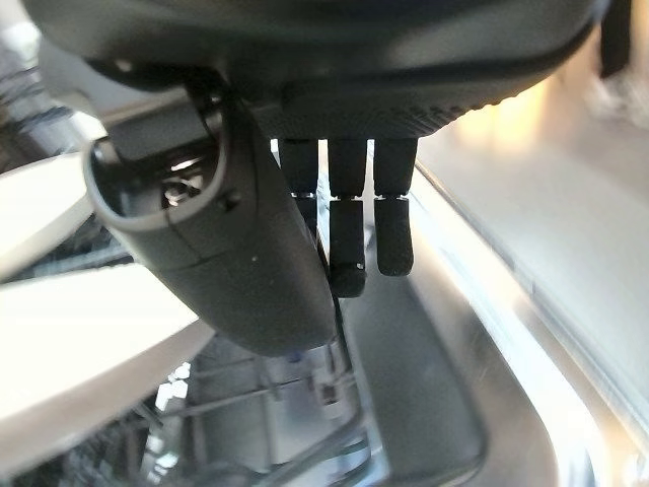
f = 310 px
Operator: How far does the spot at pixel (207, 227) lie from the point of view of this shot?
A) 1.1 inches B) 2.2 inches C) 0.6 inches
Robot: B) 2.2 inches
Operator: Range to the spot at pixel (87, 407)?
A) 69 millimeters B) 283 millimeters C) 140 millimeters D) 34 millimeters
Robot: C) 140 millimeters
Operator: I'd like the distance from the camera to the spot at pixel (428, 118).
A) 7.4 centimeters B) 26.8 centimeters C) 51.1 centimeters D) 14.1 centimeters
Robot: A) 7.4 centimeters
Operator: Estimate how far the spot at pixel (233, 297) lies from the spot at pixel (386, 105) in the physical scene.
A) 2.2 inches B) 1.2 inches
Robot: A) 2.2 inches
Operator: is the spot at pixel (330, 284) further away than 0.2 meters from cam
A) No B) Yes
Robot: A) No
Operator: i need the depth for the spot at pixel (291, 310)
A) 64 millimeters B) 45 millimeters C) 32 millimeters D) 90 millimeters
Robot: D) 90 millimeters
